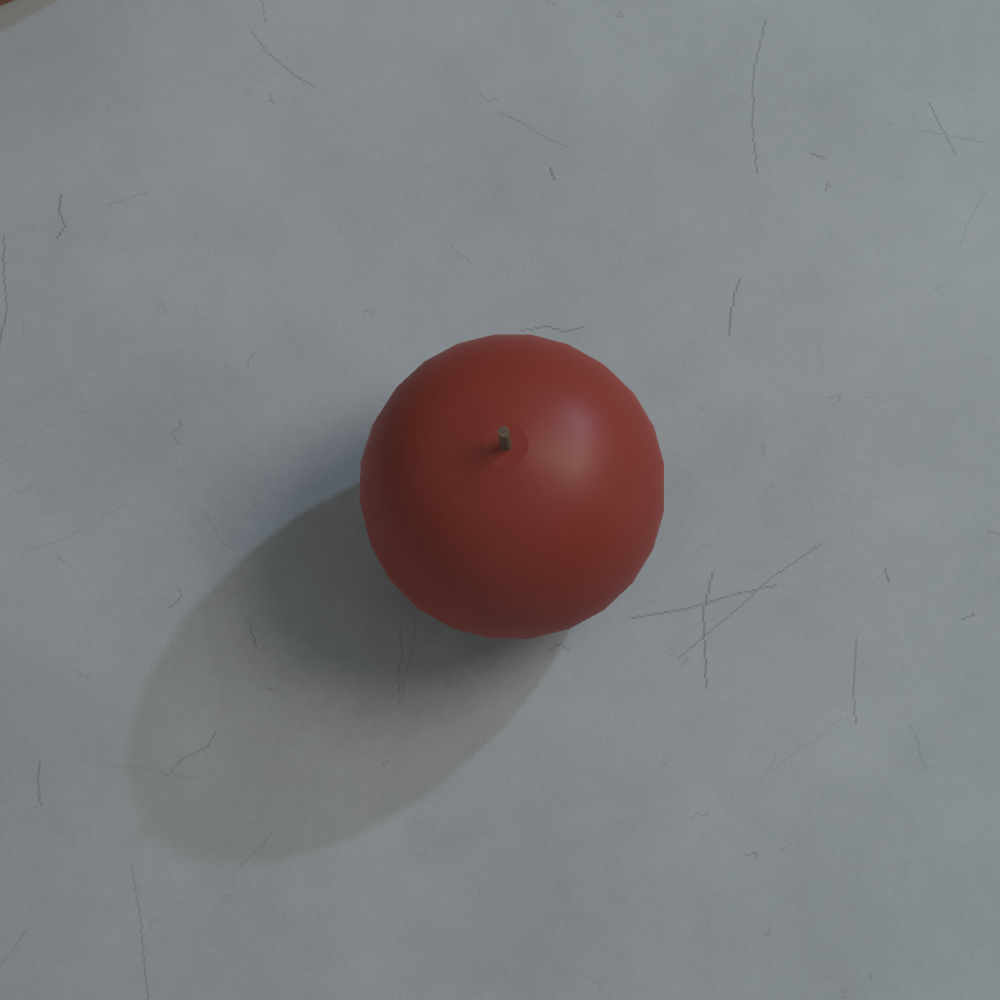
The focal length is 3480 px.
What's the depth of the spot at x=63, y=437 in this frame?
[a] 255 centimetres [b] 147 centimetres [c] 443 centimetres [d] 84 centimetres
d
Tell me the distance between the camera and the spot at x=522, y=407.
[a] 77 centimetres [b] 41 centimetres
a
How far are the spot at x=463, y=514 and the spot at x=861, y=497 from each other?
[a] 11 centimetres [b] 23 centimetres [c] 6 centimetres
a
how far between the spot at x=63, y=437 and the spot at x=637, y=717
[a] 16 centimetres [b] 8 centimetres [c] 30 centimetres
a
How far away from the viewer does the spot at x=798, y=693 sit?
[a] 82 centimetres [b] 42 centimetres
a
